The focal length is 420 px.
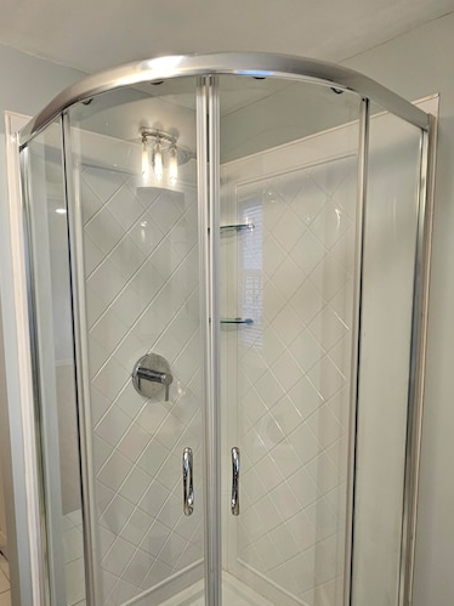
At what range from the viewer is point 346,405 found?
1601mm

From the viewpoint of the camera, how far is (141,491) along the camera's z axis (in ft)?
5.94

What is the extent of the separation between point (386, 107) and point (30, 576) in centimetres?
207

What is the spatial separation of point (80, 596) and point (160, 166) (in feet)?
5.52

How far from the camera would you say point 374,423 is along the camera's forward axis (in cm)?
156

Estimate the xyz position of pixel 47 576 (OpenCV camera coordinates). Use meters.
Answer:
(-0.71, 1.09, 1.56)

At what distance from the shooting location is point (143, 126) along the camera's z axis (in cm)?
148

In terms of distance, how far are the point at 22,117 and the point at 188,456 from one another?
133 centimetres

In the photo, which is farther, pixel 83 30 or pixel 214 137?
pixel 83 30

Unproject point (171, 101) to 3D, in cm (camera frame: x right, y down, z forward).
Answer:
(-16, -55, 122)

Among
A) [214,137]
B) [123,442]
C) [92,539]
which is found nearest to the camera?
[214,137]

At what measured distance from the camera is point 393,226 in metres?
1.52

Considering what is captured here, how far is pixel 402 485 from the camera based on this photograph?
4.92 ft

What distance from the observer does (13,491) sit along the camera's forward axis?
154cm

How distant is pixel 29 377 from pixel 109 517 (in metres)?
0.68

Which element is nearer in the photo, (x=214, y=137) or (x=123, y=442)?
(x=214, y=137)

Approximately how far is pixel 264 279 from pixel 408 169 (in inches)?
28.5

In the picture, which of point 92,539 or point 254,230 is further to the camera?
point 254,230

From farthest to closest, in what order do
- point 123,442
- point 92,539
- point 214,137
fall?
point 123,442 > point 92,539 > point 214,137

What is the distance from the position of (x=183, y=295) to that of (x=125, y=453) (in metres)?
0.75

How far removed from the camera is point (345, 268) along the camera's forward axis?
1.64 meters

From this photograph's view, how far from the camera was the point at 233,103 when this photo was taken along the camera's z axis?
3.88ft

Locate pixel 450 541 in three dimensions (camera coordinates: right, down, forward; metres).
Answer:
(0.76, 0.82, 1.41)
